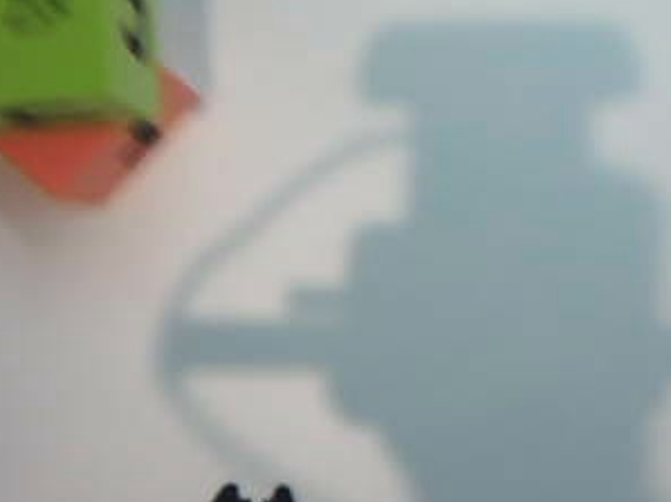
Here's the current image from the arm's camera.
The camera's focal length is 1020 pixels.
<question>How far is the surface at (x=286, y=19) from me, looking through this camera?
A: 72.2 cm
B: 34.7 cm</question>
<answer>B</answer>
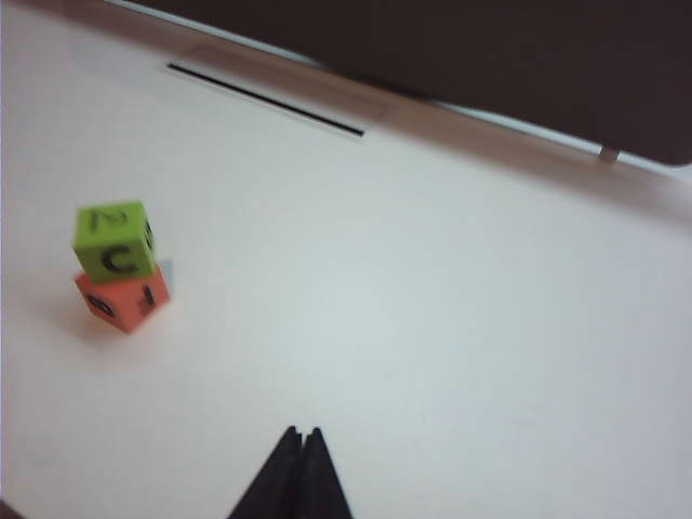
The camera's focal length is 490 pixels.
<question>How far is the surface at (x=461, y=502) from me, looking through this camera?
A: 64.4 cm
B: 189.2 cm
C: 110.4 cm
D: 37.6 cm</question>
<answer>D</answer>
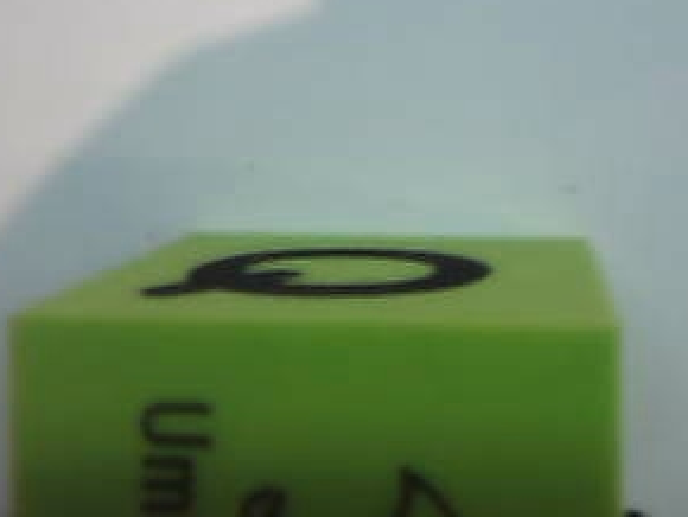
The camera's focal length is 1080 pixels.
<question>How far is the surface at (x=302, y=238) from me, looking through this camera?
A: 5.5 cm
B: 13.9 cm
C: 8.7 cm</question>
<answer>B</answer>
